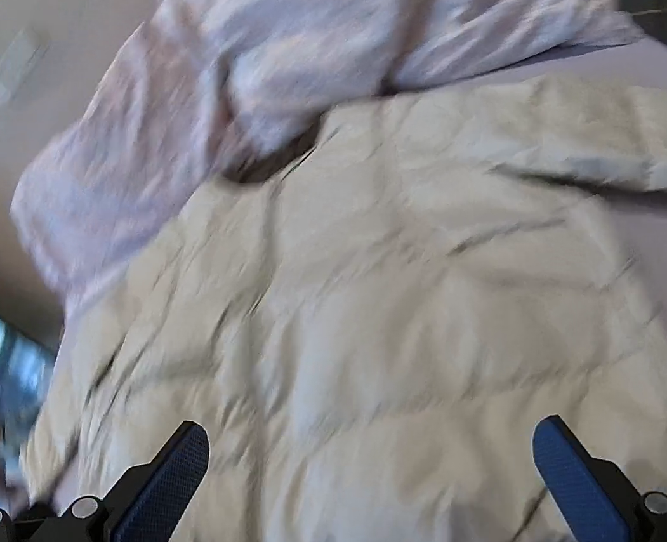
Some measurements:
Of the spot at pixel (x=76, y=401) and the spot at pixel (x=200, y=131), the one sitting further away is the spot at pixel (x=200, y=131).
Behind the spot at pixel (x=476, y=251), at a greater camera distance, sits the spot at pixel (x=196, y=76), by 0.258 metres.
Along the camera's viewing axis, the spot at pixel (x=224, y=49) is 0.481 metres out.
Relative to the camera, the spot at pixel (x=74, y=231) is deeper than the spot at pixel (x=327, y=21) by 0.183 metres.
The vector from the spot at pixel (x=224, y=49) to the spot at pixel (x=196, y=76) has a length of 0.058 metres.
